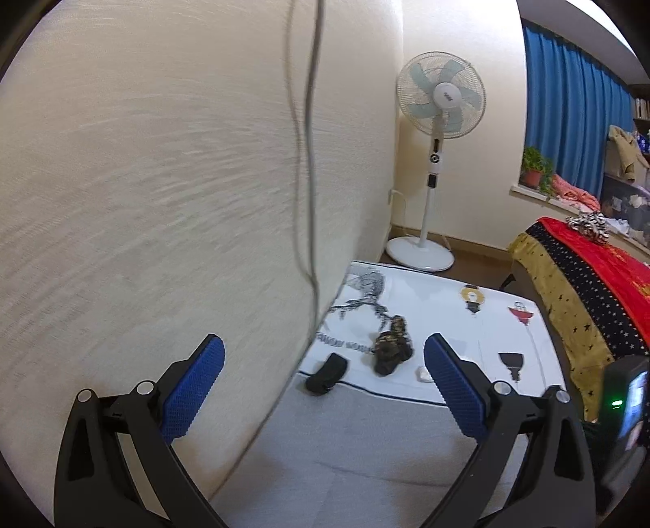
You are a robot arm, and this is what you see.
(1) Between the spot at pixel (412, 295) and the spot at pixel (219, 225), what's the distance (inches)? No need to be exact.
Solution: 17 in.
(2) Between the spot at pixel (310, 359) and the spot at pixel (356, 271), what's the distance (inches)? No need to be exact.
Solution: 10 in.
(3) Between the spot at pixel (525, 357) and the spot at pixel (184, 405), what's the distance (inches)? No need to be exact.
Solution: 20 in.
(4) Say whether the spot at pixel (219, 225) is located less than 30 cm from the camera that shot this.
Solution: Yes.
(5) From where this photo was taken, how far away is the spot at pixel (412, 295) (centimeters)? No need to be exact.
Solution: 50 cm.
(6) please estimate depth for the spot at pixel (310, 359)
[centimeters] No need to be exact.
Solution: 36 cm.
